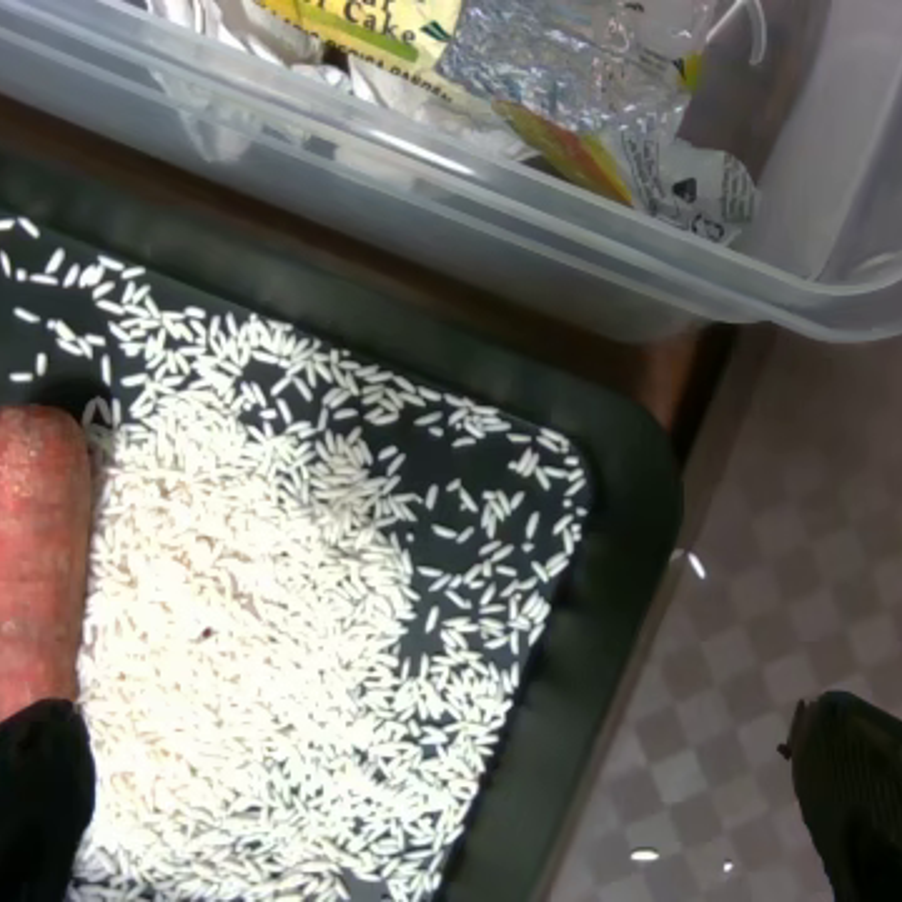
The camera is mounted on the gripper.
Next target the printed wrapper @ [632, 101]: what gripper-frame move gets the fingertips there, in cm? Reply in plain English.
Looks like 4.7 centimeters to the right, 6.2 centimeters up and 13.7 centimeters forward.
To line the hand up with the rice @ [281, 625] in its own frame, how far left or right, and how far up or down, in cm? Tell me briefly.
Move 3.8 centimeters to the left and 5.7 centimeters down.
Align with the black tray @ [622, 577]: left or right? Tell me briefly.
Right, I think.
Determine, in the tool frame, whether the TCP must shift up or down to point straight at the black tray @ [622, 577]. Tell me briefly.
It's down in the gripper's frame.
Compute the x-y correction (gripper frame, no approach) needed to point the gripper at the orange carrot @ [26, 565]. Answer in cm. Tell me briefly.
Shift 9.1 centimeters to the left and 3.0 centimeters down.
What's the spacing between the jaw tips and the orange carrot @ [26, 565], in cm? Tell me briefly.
About 12.5 centimeters straight-line.
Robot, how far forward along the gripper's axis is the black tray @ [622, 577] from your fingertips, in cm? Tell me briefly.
10.4 centimeters forward.
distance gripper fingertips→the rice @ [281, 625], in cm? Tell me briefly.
Something like 11.6 centimeters.
